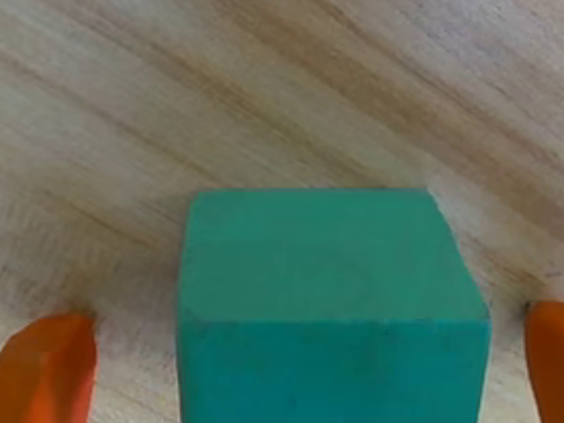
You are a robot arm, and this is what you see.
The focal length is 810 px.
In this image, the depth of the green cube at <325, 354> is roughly 9.8 centimeters.
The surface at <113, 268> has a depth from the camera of 14.1 centimeters.
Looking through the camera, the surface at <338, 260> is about 11.0 centimeters away.
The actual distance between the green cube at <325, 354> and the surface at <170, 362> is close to 5.9 centimeters.
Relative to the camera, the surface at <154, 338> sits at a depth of 14.8 centimeters.
